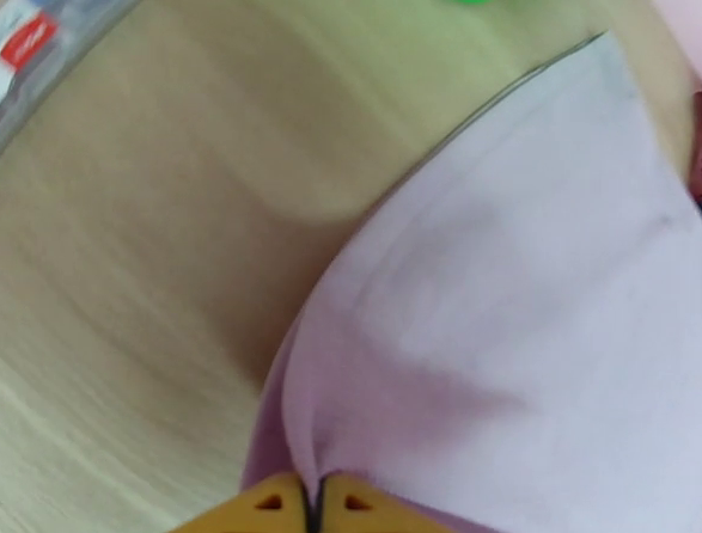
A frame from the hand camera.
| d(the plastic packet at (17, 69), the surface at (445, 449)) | 22.5 cm |
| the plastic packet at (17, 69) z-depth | 13.2 cm |
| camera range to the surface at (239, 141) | 18.4 cm |
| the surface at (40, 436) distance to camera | 13.7 cm |
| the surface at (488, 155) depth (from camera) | 24.1 cm |
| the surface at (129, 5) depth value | 16.5 cm |
